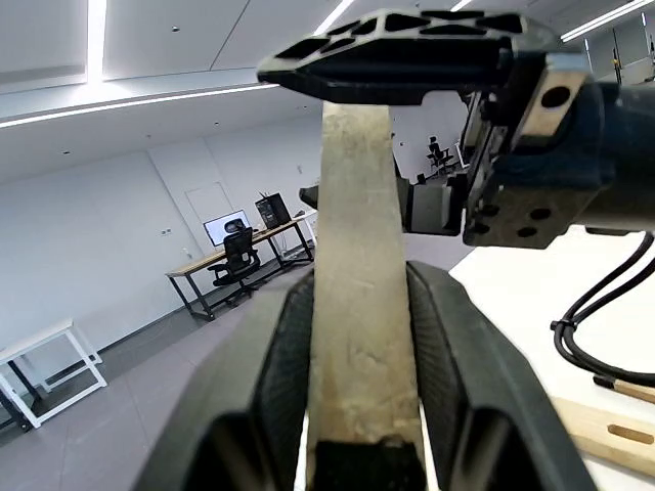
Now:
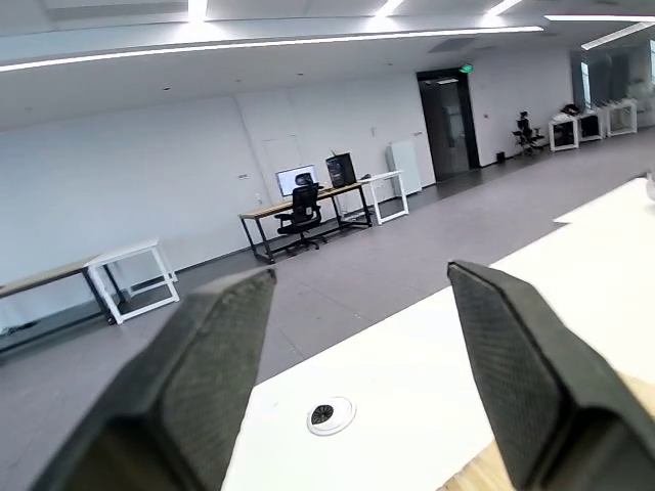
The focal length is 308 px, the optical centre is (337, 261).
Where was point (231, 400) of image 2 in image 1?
on the gripper
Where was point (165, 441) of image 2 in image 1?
on the gripper
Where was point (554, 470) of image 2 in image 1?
on the gripper
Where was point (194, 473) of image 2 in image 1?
on the gripper
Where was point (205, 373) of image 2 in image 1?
on the gripper
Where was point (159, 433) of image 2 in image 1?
on the gripper
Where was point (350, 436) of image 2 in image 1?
out of view
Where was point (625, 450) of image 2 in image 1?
on the gripper
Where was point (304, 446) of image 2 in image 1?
out of view
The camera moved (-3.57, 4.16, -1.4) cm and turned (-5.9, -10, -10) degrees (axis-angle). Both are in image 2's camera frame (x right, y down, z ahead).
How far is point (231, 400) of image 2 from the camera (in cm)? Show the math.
Same point in image 1: it moves with the camera, so can't triangulate
Estimated depth ≈ 7.1 cm
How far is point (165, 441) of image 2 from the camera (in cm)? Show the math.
Same point in image 1: it moves with the camera, so can't triangulate
Estimated depth ≈ 5.2 cm
